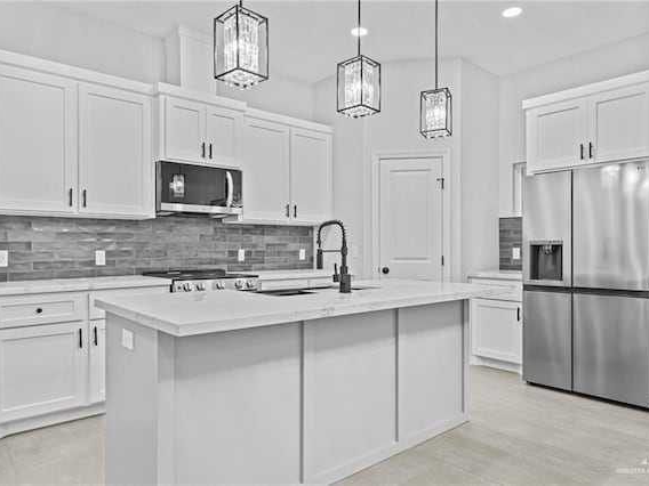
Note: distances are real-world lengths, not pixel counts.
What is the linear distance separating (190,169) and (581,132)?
10.6 ft

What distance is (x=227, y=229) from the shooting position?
189 inches

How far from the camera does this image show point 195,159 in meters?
4.07

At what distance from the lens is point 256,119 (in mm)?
4700

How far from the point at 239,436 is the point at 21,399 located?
71.4 inches

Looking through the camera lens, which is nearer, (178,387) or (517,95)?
(178,387)

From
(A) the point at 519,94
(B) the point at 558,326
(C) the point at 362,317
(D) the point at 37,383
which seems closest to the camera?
(C) the point at 362,317

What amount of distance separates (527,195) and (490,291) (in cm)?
164

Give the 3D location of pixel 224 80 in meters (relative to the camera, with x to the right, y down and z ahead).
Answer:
(-0.44, -0.71, 2.08)

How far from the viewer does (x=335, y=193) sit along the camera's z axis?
17.5 ft

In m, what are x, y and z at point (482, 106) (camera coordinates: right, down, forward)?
(1.68, -1.45, 5.11)

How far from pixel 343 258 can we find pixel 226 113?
2.20 metres

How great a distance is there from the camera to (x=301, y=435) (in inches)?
89.4

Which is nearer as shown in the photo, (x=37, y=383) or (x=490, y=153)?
(x=37, y=383)

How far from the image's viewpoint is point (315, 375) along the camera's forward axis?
2334 mm

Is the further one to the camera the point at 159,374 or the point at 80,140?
the point at 80,140

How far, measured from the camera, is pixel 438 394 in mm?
3018

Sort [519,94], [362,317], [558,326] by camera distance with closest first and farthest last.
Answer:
[362,317], [558,326], [519,94]

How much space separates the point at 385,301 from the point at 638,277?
233 cm

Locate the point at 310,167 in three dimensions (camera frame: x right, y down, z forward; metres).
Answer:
(-0.16, -0.82, 5.17)

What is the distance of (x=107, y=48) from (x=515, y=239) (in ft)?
14.4

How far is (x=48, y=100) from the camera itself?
133 inches

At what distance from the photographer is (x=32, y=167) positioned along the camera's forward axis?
3296mm
